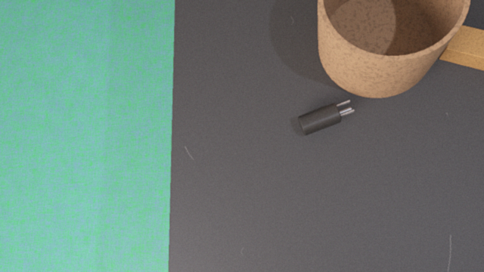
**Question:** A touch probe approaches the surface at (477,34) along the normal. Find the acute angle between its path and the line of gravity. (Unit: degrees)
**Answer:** 0

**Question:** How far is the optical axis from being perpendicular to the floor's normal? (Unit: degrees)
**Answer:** 74

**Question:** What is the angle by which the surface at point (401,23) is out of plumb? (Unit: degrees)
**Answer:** 90

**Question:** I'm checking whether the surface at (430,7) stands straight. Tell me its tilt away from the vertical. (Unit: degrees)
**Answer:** 1

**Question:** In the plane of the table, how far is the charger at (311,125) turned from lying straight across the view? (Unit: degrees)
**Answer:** 20

